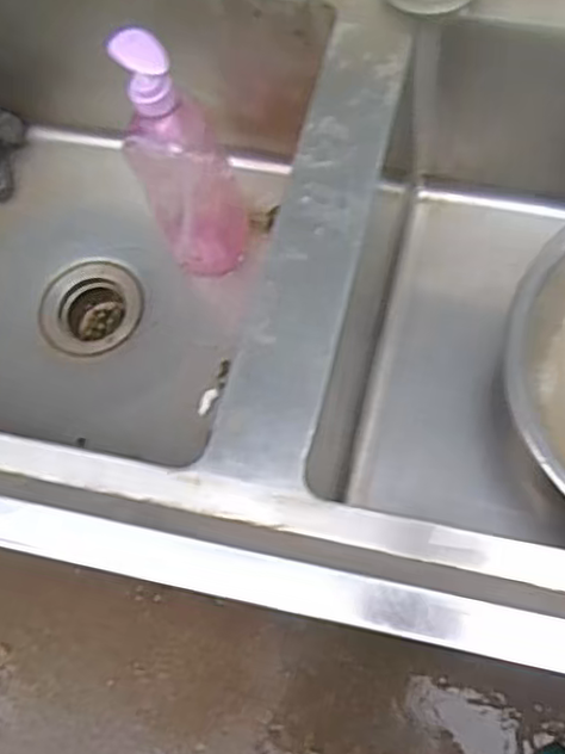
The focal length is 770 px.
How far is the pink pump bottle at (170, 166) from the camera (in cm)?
72.4
